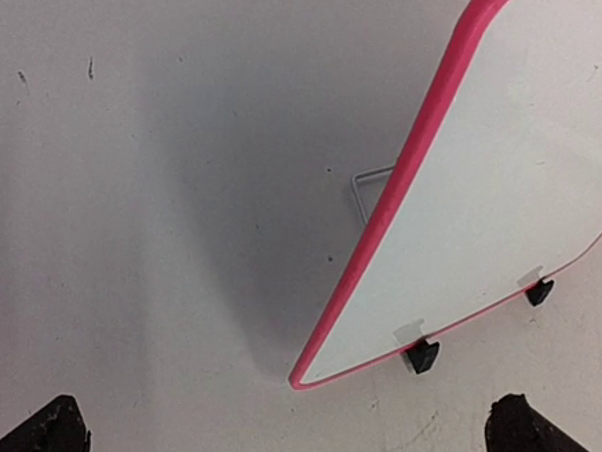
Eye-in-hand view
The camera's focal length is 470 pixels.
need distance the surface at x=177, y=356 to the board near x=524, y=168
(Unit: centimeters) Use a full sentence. In the real scene, the surface at x=177, y=356 and the board near x=524, y=168 are separated by 24.3 centimeters, point to point.
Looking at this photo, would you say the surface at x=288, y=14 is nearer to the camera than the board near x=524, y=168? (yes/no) no
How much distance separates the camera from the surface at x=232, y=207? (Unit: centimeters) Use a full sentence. Along the camera's viewing axis, the surface at x=232, y=207 is 35.9 centimeters out.
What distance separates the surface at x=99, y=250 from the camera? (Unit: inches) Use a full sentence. The camera is separated from the surface at x=99, y=250 by 12.3 inches.
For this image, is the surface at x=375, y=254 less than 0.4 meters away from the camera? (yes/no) yes
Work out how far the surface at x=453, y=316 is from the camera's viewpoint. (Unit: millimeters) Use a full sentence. The surface at x=453, y=316 is at a depth of 331 millimeters.
